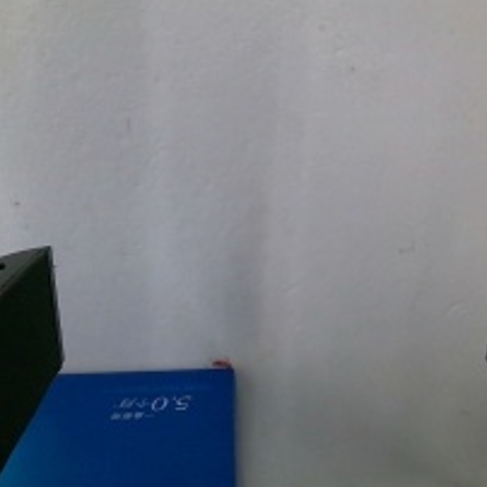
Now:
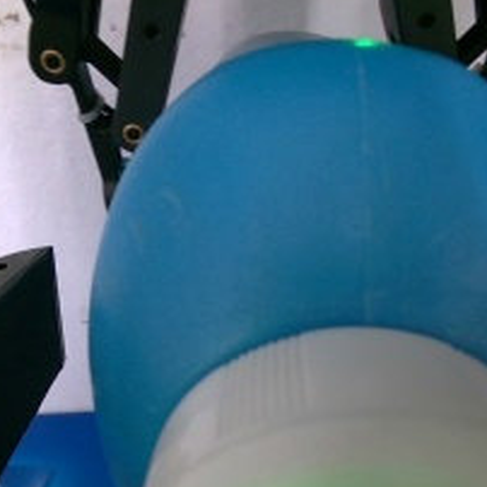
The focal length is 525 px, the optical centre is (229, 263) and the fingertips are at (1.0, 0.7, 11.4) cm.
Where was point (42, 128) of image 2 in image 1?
[12, 25]
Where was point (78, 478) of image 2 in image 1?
[48, 440]
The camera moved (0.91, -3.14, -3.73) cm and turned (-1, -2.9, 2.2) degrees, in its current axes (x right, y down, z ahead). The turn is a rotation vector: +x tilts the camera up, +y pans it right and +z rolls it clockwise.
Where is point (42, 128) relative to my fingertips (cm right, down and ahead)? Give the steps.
Same point in image 1: (12, 25)
Lens distortion: small
With the camera's turn undone = (12, 25) rotated by (1, 2.9, -2.2) degrees = (32, 27)
Parallax in y = 27 - 128 = -101 px
Pixels from centre = 27 - 263 = -236 px
Depth = (focal length * move down - pixels from centre * move ahead) / parallax = (525 * (-3.14) - (-236) * (-3.73)) / (-101) = (-1648.5 - 880.28) / (-101) = -2528.78 / (-101) = 25.0 cm
Right of the camera = (x - centre x) * depth / focal length = (42 - 229) * 25.0 / 525 = -8.9 cm
Down from the camera = (y - centre y) * depth / focal length = (128 - 263) * 25.0 / 525 = -6.4 cm
From the fingertips = (right, down, depth) - fingertips = (-8.9, -6.4, 25.0) - (1.0, 0.7, 11.4) = (-9.9, -7.1, 13.6) cm
Would closing now pinch that exact spot? no
